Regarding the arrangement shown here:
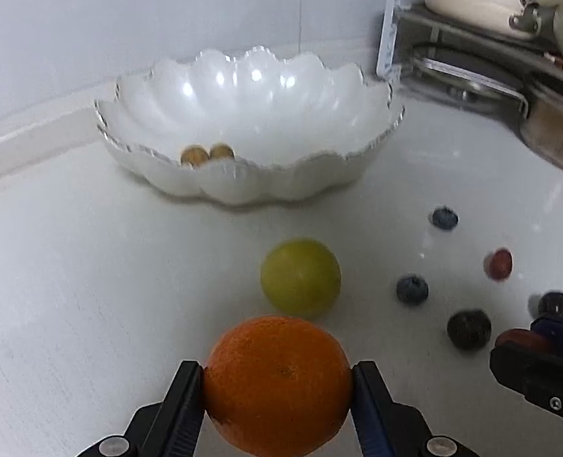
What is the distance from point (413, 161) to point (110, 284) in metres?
0.319

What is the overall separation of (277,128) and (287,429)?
0.378 m

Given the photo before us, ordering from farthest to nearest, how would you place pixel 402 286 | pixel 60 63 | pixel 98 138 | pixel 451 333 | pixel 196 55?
1. pixel 196 55
2. pixel 98 138
3. pixel 60 63
4. pixel 402 286
5. pixel 451 333

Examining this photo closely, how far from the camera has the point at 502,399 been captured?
20.6 cm

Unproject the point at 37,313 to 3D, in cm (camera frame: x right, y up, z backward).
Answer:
(-17.2, -5.6, -24.3)

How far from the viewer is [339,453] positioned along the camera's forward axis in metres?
0.184

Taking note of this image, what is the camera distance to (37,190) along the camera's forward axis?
14.06 inches

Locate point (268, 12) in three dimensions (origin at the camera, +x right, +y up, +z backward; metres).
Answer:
(-0.016, 0.291, -0.489)

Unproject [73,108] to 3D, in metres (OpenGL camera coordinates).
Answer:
(-0.234, 0.142, -0.404)

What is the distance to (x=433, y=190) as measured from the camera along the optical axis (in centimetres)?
37.4

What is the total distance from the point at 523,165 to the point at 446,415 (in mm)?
367

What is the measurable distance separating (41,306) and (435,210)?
12.61 inches

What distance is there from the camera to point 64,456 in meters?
0.170

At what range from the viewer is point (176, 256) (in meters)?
0.291

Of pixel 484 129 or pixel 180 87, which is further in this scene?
pixel 484 129

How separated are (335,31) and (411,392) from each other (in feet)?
1.756

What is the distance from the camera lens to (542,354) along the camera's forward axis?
0.120 meters

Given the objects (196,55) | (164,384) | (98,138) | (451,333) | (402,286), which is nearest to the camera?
(164,384)

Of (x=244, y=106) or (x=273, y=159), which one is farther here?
(x=244, y=106)

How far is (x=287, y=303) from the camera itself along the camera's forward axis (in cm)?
23.1

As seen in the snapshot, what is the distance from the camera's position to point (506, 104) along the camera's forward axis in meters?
0.611

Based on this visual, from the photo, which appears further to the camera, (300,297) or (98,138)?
(98,138)

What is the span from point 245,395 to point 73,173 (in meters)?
0.362
